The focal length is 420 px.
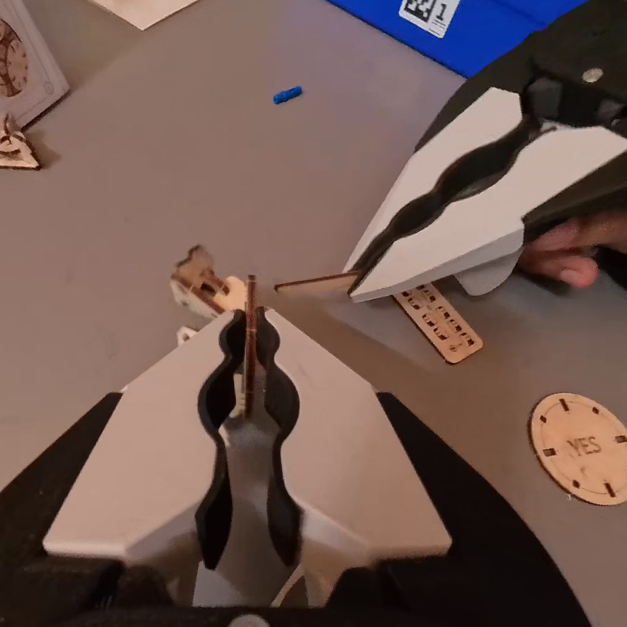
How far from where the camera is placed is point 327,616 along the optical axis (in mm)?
50

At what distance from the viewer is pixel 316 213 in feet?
0.848

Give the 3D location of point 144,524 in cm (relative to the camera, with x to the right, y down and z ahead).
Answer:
(-2.8, 3.4, 6.1)

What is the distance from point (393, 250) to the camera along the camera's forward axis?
175 mm

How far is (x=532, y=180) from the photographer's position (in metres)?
0.168

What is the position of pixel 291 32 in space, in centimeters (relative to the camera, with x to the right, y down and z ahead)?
(-2.4, -21.6, 35.6)

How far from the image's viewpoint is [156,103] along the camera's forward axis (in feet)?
0.910

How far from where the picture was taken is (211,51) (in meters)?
0.320

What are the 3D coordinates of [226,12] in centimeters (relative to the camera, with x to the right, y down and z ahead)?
(-7.5, -23.3, 35.1)

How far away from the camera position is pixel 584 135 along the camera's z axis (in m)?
0.171

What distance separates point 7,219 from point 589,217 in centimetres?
26.5

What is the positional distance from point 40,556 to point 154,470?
0.021 metres

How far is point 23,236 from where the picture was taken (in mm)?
201

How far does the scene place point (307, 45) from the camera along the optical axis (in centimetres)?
35.2
